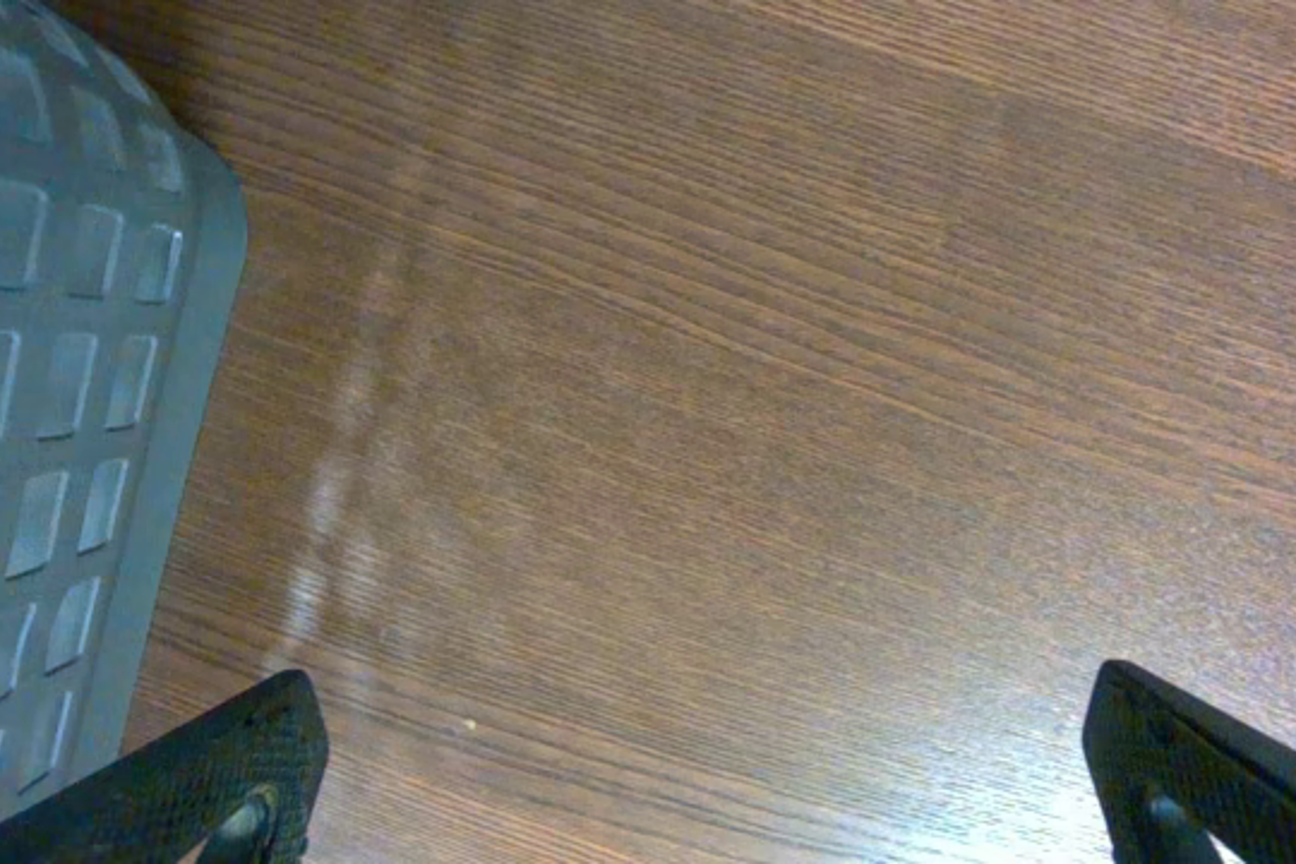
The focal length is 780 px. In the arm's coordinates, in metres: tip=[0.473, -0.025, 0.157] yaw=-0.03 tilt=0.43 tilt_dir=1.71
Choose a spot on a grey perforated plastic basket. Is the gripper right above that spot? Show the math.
Grey perforated plastic basket: pixel (92, 205)
Spot straight below the gripper: (743, 518)
Gap right in the picture ≈ -0.154 m
Gap up in the picture ≈ 0.082 m
Picture right, in the arm's axes = (cos(yaw), sin(yaw)) = (cos(-0.03), sin(-0.03)) = (1.000, -0.030)
Picture up, in the arm's axes = (-sin(yaw), cos(yaw)) = (0.030, 1.000)
Move = gap right × picture right + gap up × picture up = -0.154 × (1.000, -0.030) + 0.082 × (0.030, 1.000) = (-0.152, 0.087) m
Goal = tip + move = (0.473, -0.025) + (-0.152, 0.087) = (0.321, 0.062) m
Distance to move = √((-0.152)² + 0.087²) = 0.175 m
Lined up (within 0.02 m)? 0.175 ≥ 0.02, so no
